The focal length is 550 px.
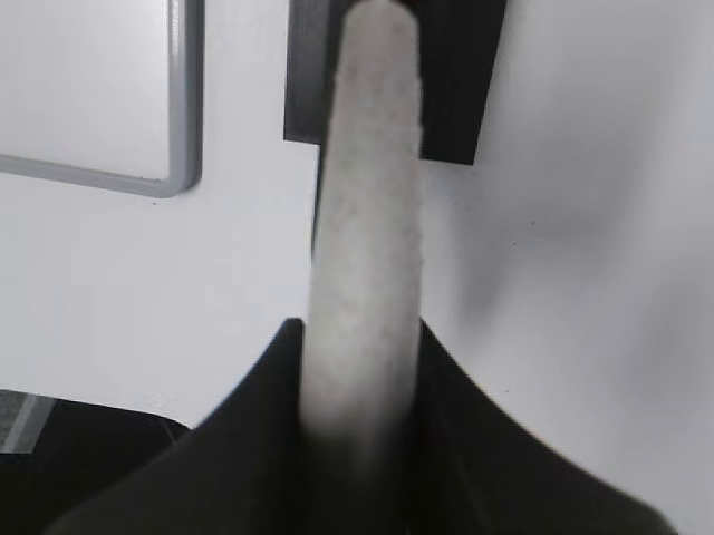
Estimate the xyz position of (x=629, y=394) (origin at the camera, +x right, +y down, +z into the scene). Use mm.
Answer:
(130, 71, 265)

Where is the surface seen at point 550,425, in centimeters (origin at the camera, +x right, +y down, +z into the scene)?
(9.6, 9.0, 27.6)

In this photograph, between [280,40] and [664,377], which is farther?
[664,377]

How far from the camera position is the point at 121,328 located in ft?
0.90

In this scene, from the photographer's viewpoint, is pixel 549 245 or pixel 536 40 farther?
pixel 549 245

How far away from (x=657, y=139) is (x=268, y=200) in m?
0.16

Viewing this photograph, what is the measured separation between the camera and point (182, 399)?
0.950 ft

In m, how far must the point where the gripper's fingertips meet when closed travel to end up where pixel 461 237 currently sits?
0.13

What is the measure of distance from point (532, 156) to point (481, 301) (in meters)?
0.07

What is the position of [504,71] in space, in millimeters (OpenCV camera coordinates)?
(55, -67, 209)

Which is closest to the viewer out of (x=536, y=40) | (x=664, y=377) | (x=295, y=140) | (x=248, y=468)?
(x=248, y=468)

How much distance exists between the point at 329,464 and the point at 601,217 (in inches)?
7.43

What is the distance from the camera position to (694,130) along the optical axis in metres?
0.21

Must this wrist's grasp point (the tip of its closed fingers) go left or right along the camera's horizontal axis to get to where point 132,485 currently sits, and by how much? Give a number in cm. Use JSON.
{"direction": "left", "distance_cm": 2.5}

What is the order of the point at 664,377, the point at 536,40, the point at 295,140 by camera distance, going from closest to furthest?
the point at 536,40, the point at 295,140, the point at 664,377

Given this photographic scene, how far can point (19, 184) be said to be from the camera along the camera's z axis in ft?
0.80

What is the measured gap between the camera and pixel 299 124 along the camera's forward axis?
0.22m

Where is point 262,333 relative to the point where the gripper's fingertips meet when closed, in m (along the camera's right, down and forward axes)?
(-0.046, 0.017, 0.147)

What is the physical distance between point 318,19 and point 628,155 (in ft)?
0.43

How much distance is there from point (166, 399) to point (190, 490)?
0.25 m

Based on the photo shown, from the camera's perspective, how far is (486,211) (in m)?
0.23

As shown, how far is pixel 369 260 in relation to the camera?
3.19 inches

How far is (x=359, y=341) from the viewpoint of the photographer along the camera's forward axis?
0.266 feet

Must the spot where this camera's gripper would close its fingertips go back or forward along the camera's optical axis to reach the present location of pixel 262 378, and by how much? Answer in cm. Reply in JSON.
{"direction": "back", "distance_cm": 3.0}

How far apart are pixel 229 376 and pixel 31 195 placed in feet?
0.41

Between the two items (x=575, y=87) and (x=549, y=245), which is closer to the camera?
(x=575, y=87)

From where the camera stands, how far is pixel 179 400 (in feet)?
0.95
